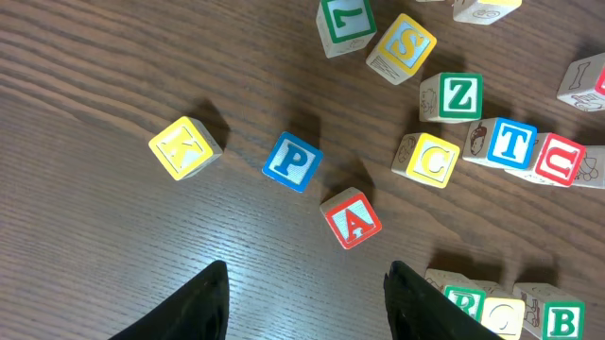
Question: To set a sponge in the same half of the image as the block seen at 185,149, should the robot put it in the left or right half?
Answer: left

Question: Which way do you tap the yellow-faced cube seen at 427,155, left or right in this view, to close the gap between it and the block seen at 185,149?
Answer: left

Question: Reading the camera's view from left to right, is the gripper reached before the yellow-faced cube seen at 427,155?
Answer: yes

